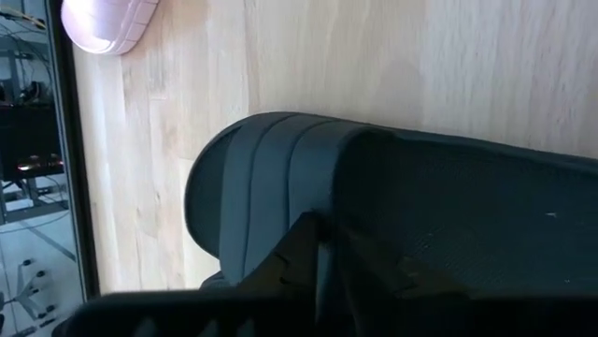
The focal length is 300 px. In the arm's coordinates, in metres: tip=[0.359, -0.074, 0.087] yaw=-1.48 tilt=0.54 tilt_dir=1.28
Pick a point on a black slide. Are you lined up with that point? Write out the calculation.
Black slide: pixel (426, 205)
Where the gripper would land: (373, 193)
Error right in the picture ≈ 0.026 m
Error up in the picture ≈ -0.006 m
Picture right, in the arm's axes = (cos(yaw), sin(yaw)) = (cos(-1.48), sin(-1.48)) = (0.091, -0.996)
Picture up, in the arm's axes = (-sin(yaw), cos(yaw)) = (0.996, 0.091)
Move = error right × picture right + error up × picture up = 0.026 × (0.091, -0.996) + (-0.006) × (0.996, 0.091) = (-0.004, -0.026) m
Goal = tip + move = (0.359, -0.074) + (-0.004, -0.026) = (0.355, -0.100) m
Length of the move = √((-0.004)² + (-0.026)²) = 0.026 m
Lined up (within 0.02 m)? 0.026 ≥ 0.02, so no
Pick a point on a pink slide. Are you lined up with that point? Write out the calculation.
Pink slide: pixel (105, 23)
Where the gripper would land: (373, 193)
Error right in the picture ≈ -0.260 m
Error up in the picture ≈ 0.129 m
Picture right, in the arm's axes = (cos(yaw), sin(yaw)) = (cos(-1.48), sin(-1.48)) = (0.091, -0.996)
Picture up, in the arm's axes = (-sin(yaw), cos(yaw)) = (0.996, 0.091)
Move = error right × picture right + error up × picture up = -0.260 × (0.091, -0.996) + 0.129 × (0.996, 0.091) = (0.105, 0.271) m
Goal = tip + move = (0.359, -0.074) + (0.105, 0.271) = (0.464, 0.197) m
Length of the move = √(0.105² + 0.271²) = 0.291 m
Lined up (within 0.02 m)? 0.291 ≥ 0.02, so no
